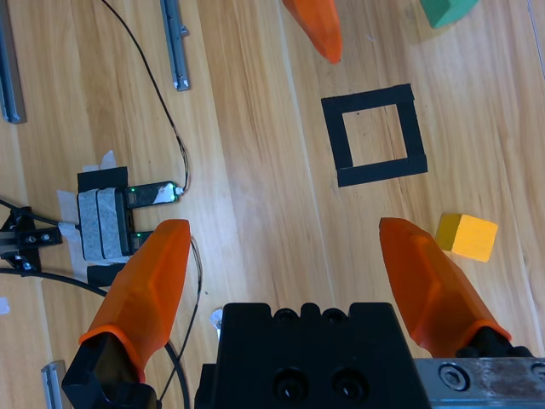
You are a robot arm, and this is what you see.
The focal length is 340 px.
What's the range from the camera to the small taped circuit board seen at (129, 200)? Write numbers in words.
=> Thirty-six centimetres.
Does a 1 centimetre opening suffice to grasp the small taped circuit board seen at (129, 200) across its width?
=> No.
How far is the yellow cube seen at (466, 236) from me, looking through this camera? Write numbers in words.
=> Thirty-three centimetres.
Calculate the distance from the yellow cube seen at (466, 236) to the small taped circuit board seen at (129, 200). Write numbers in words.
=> Thirty-five centimetres.
